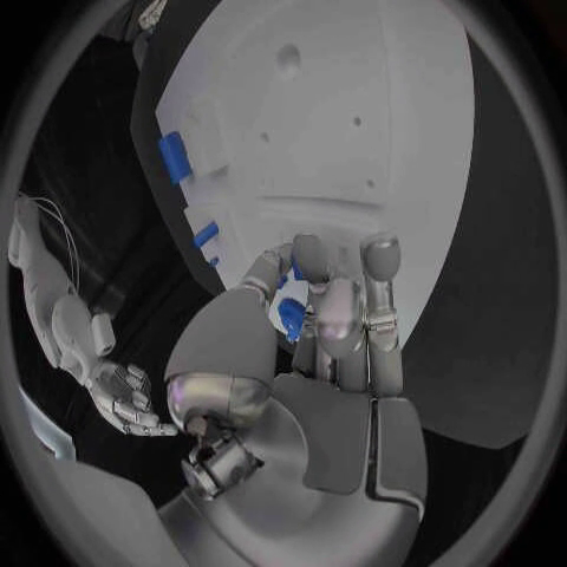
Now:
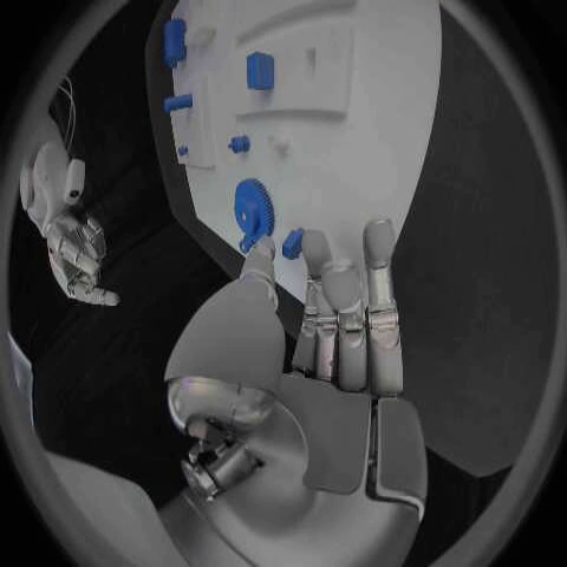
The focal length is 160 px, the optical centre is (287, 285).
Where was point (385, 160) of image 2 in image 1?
[402, 316]
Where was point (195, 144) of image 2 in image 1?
[225, 261]
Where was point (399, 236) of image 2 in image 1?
[411, 343]
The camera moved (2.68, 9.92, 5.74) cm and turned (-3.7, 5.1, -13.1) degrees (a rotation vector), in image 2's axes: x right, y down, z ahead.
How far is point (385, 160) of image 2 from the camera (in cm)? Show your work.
In image 1: (402, 316)
Lens distortion: too large to triangulate
Estimated depth ≈ 7.6 cm
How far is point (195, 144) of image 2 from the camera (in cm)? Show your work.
In image 1: (225, 261)
Lens distortion: too large to triangulate
Estimated depth ≈ 18.4 cm
